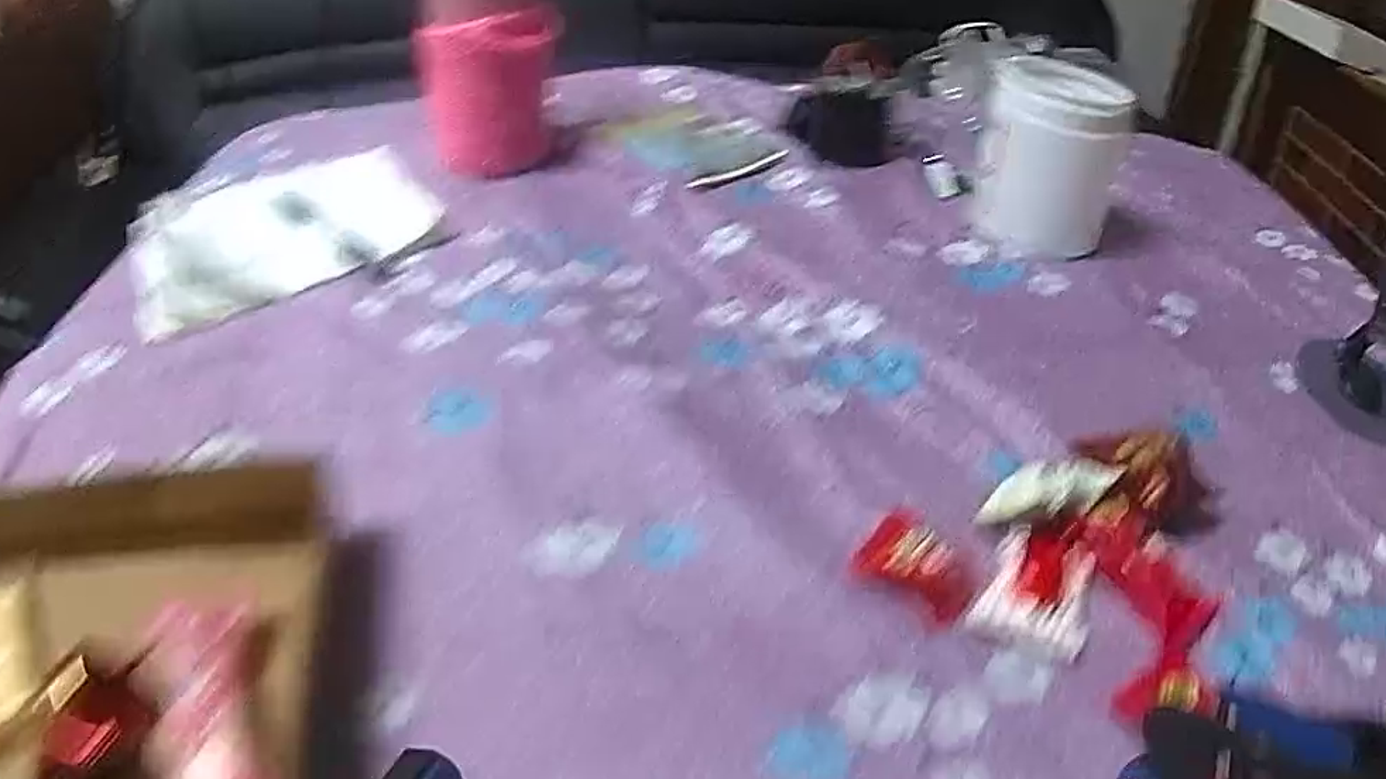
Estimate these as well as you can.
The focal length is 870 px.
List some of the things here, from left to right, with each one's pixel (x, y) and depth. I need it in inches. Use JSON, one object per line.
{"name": "white paper", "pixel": [219, 254], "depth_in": 16.2}
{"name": "pink cup", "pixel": [483, 79], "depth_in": 17.9}
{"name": "red candy", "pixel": [901, 552], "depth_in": 11.6}
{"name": "white plastic canister", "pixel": [1057, 139], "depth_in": 17.1}
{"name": "red candy", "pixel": [1139, 563], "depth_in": 11.7}

